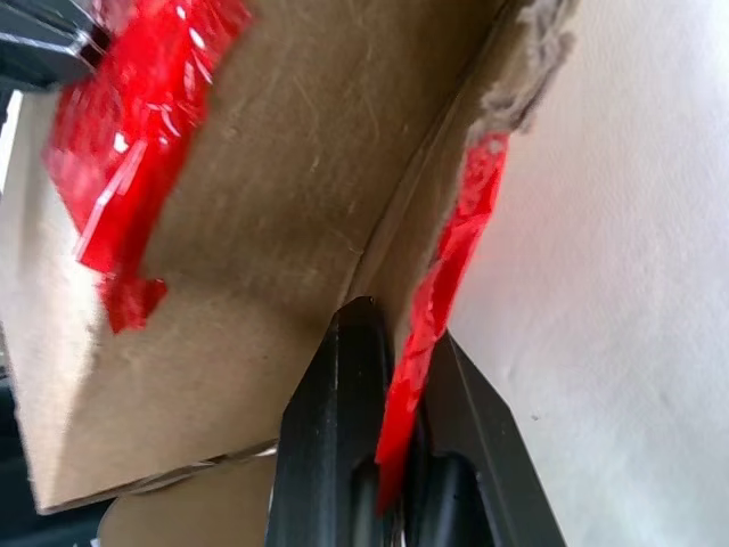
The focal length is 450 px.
Prompt: Give me the range from the camera to the spot at (289,320). Give it in mm. No need to be exact.
Response: 99 millimetres

Prompt: How far into the scene is the spot at (246,292), counting from the camera, in mm? No need to be exact.
Response: 90 millimetres

Prompt: Which sits further from the lens, the spot at (153,155) or the spot at (358,218)?
Response: the spot at (358,218)

Prompt: Can you measure the spot at (153,155) to the spot at (246,292), in mm? No need to be exact.
Response: 31 millimetres

Prompt: how far between the spot at (270,318) and the spot at (188,381)
Give it in mm. No need to be exact.
Response: 21 millimetres

Prompt: How far is the spot at (188,381) from where the picture was taken, in mm? No need to be exact.
Response: 93 millimetres

Prompt: The spot at (390,170) to the spot at (289,320), how far, in mm? No need to be exact.
Response: 39 millimetres

